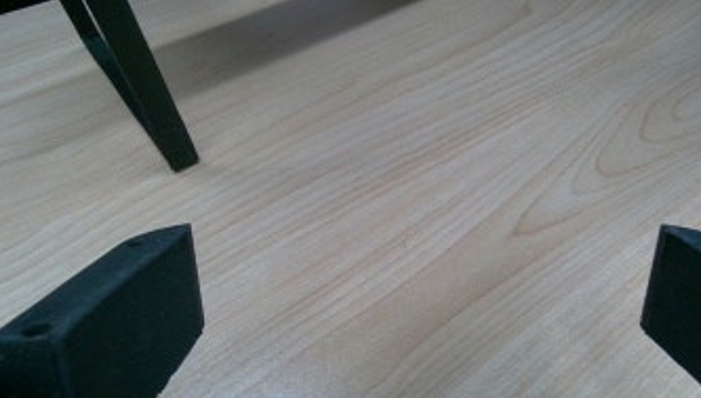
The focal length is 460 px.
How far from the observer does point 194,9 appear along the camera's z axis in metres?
0.329

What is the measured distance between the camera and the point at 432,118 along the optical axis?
0.188 meters

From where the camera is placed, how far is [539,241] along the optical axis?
13.3cm

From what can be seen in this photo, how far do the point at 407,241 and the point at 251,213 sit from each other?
56mm

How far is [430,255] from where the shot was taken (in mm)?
135

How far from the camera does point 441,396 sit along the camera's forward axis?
10.4 centimetres

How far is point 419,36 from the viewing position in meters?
0.246

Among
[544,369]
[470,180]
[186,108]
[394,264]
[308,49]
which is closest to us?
[544,369]

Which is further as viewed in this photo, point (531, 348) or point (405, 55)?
point (405, 55)

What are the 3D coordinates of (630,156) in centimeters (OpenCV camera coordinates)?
(9.8, -1.5, 15.4)

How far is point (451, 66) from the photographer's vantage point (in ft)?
0.716

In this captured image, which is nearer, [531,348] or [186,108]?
[531,348]

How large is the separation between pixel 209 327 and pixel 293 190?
57 millimetres

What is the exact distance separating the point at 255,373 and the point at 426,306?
0.047 metres

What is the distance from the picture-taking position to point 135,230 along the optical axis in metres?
0.161

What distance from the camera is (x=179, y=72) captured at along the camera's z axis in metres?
0.252

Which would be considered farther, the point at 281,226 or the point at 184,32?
the point at 184,32

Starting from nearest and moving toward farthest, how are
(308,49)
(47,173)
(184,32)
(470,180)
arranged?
(470,180), (47,173), (308,49), (184,32)

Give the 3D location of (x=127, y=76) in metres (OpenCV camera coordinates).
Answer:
(-0.073, -0.040, 0.155)

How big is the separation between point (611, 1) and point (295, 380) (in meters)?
0.261

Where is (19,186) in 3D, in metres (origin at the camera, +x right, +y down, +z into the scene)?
(-0.133, -0.005, 0.191)

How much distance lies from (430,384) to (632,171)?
10.2 centimetres

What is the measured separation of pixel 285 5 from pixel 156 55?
9.0 cm
